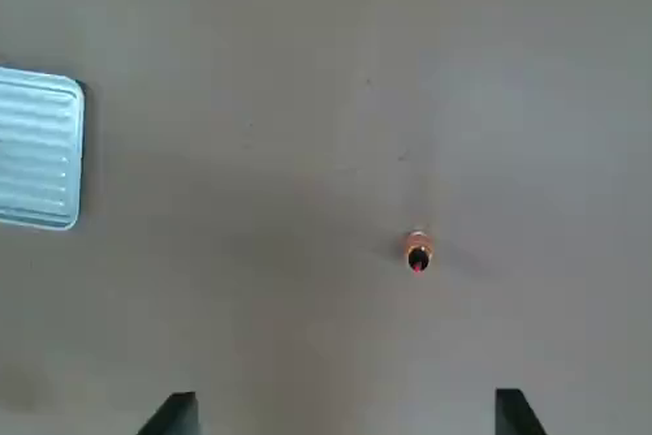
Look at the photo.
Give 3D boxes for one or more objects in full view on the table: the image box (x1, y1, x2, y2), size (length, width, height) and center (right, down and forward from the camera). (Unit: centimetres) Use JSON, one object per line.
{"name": "small orange cylinder", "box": [405, 231, 433, 274], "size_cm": [3.0, 2.8, 9.1], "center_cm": [10.8, 3.8, 58.4]}

